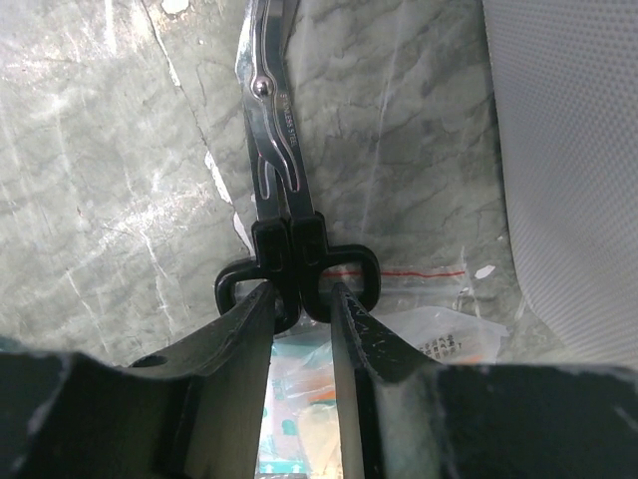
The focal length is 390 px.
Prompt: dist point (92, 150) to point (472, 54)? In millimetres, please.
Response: roughly 123 mm

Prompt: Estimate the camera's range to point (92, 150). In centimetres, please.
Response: roughly 12.2 cm

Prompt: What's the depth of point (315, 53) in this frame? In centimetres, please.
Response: roughly 11.6 cm

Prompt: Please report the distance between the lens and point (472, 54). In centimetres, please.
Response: roughly 12.0 cm

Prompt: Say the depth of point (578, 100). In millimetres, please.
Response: roughly 84 mm

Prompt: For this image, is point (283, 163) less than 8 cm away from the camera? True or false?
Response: false

